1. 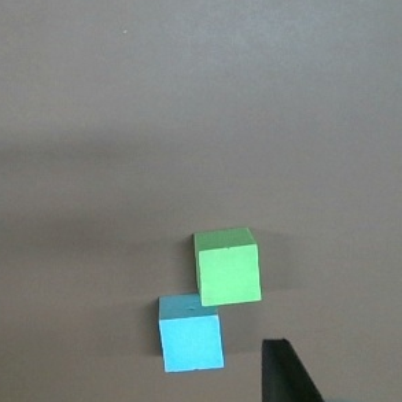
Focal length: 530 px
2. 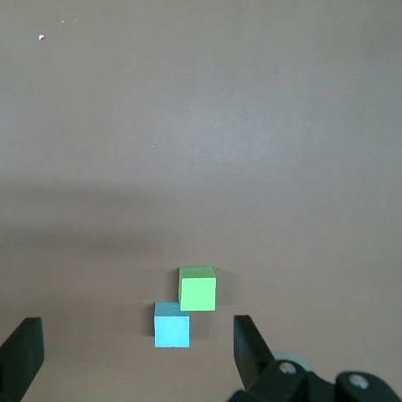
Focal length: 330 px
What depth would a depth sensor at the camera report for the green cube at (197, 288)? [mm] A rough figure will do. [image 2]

Its depth is about 554 mm.

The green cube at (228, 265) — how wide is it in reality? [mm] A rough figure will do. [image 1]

My estimate is 61 mm.

